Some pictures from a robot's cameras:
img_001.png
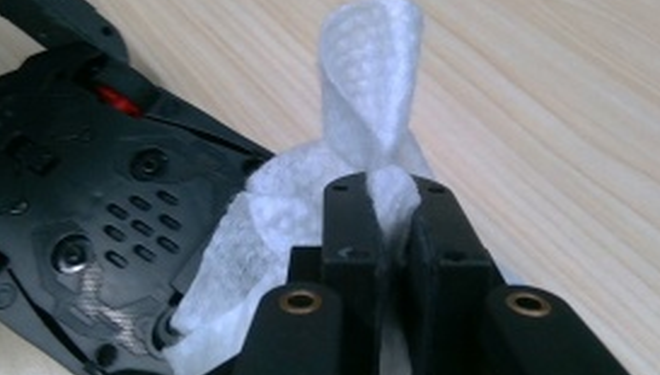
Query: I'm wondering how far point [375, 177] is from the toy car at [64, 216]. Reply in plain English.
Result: Measured point to point, the toy car at [64, 216] and point [375, 177] are 8.3 centimetres apart.
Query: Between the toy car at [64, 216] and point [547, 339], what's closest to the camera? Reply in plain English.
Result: Between the toy car at [64, 216] and point [547, 339], the lens is nearest to point [547, 339].
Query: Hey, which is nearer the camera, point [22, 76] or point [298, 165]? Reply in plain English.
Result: Measured from the camera, the closer of point [22, 76] and point [298, 165] is point [298, 165].
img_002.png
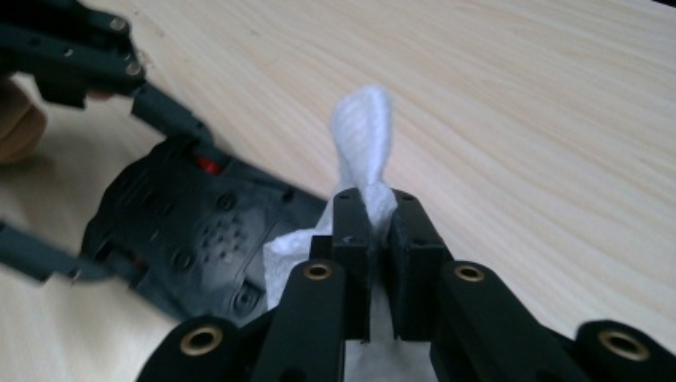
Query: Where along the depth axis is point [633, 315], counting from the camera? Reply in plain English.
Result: The camera's distance to point [633, 315] comes out to 14.3 centimetres.
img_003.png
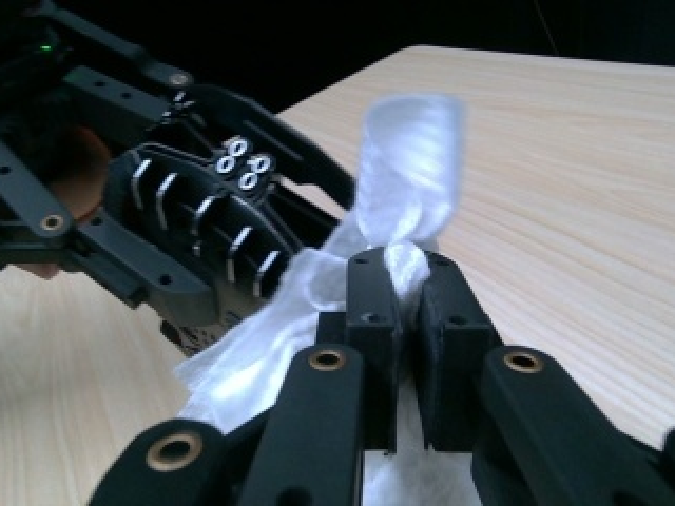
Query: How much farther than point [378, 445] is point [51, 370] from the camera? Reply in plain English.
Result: The difference in camera distance, point [51, 370] minus point [378, 445], is 23.1 centimetres.
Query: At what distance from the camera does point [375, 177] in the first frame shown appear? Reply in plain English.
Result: Seen from the camera, point [375, 177] in the first frame shown lies at a depth of 9.5 centimetres.
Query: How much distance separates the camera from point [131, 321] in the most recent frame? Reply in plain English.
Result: The camera sees point [131, 321] in the most recent frame at a depth of 32.2 centimetres.
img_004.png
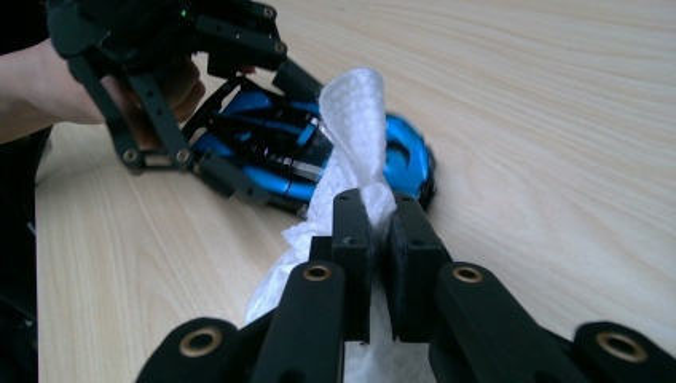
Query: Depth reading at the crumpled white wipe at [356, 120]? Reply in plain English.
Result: The estimated depth of the crumpled white wipe at [356, 120] from the camera is 11.8 centimetres.
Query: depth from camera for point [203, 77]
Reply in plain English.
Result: The distance between the lens and point [203, 77] is 36.4 centimetres.
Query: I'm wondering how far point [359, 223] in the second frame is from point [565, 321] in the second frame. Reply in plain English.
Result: The Euclidean distance from point [565, 321] in the second frame to point [359, 223] in the second frame measures 11.8 centimetres.
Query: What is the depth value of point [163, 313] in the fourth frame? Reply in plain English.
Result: The camera sees point [163, 313] in the fourth frame at a depth of 18.7 centimetres.
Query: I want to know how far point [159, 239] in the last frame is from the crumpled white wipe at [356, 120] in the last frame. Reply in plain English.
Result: Measured point to point, point [159, 239] in the last frame and the crumpled white wipe at [356, 120] in the last frame are 17.2 centimetres apart.
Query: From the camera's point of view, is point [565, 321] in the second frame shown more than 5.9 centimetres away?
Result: yes
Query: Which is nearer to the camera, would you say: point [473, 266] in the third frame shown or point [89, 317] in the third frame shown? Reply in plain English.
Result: From the camera's viewpoint, the closer of point [473, 266] in the third frame shown and point [89, 317] in the third frame shown is point [473, 266] in the third frame shown.
